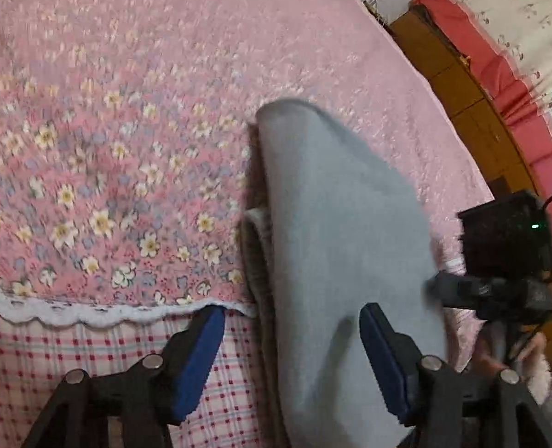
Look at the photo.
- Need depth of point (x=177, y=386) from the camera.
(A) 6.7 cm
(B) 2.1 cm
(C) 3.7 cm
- A
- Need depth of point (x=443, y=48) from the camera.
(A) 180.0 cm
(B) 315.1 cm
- A
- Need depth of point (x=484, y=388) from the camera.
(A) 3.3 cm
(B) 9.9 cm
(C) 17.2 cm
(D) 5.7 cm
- D
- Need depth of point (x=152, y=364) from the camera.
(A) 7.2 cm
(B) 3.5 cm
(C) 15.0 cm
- A
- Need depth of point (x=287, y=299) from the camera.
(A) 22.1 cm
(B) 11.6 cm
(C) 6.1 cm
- B
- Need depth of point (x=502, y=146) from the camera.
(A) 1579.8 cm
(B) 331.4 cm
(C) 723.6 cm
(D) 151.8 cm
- D
